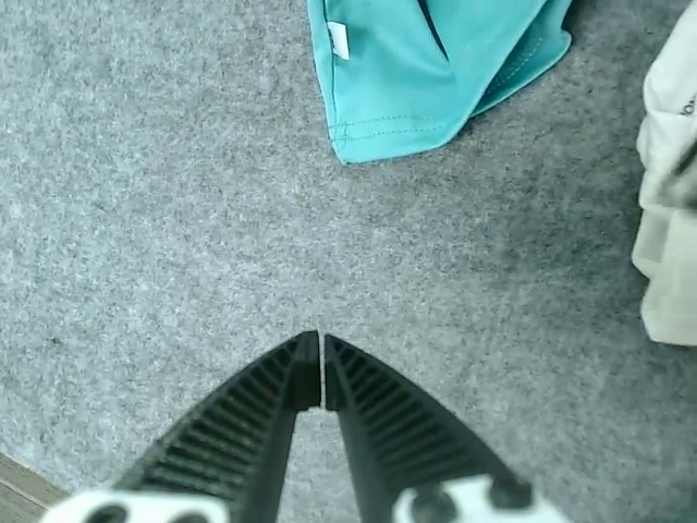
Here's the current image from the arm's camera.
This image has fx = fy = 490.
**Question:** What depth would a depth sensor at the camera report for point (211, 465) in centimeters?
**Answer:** approx. 8.6 cm

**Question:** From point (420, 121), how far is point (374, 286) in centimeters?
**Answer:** approx. 7.7 cm

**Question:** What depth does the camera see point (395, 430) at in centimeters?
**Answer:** approx. 9.4 cm

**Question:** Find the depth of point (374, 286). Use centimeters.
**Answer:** approx. 23.4 cm

